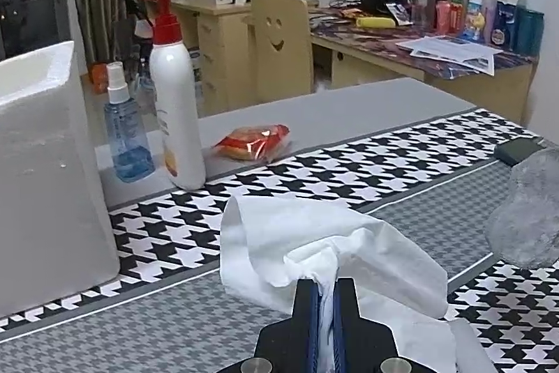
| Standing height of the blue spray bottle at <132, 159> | 12.1 cm |
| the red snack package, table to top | 2.8 cm |
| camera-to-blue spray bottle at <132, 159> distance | 39.1 cm |
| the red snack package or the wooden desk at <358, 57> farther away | the wooden desk |
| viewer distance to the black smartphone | 44.9 cm |
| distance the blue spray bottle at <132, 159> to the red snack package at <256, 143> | 14.0 cm |
